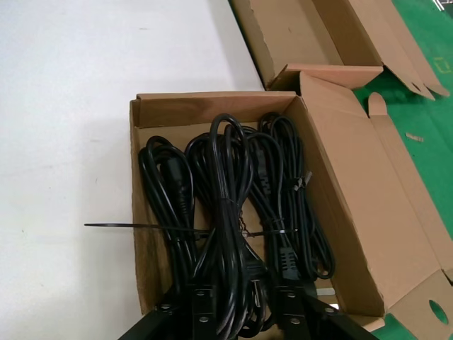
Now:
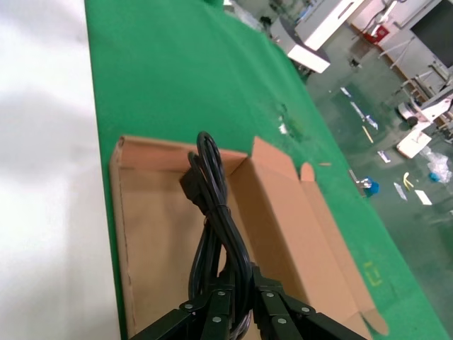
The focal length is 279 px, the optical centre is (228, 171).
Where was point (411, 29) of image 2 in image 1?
out of view
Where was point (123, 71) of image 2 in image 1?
out of view
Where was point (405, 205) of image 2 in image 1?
out of view
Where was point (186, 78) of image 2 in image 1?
out of view
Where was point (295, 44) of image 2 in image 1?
out of view
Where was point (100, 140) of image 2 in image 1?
out of view
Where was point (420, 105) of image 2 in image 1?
out of view
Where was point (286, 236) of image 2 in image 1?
[355, 10]
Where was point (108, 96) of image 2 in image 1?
out of view
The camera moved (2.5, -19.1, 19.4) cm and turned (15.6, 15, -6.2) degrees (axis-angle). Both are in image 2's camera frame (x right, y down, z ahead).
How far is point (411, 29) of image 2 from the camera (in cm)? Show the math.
Match in image 1: out of view, so can't triangulate
Estimated depth ≈ 626.8 cm
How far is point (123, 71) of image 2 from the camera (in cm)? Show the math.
Match in image 1: out of view, so can't triangulate
Estimated depth ≈ 40.8 cm
